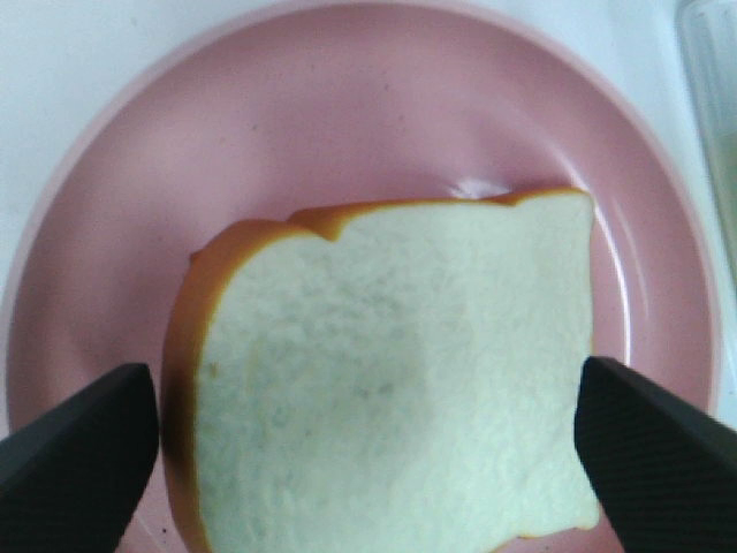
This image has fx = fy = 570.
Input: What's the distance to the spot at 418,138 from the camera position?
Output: Somewhere near 186 mm.
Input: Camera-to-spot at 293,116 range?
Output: The depth is 177 mm.
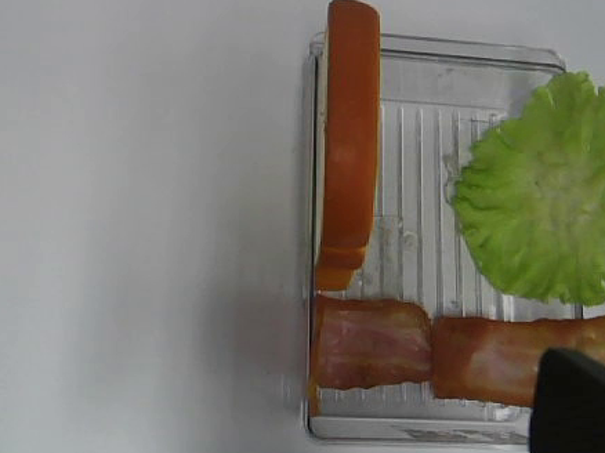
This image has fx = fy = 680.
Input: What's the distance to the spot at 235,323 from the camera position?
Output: Somewhere near 350 mm.
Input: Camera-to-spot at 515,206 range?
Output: The depth is 377 mm.
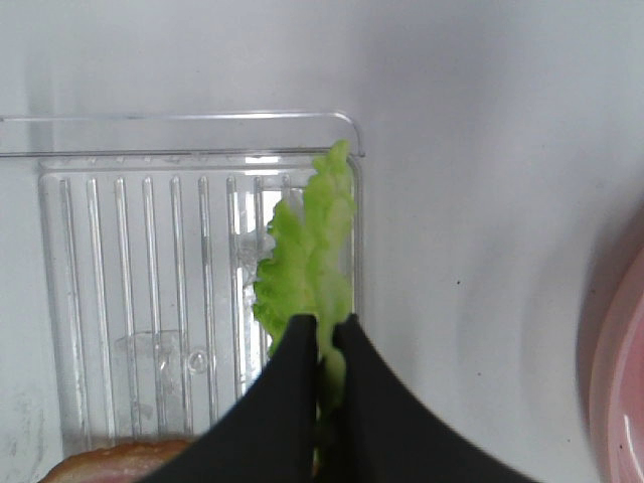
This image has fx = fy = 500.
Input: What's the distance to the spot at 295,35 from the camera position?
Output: Somewhere near 194 mm.
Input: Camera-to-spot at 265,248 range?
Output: The depth is 203 mm.
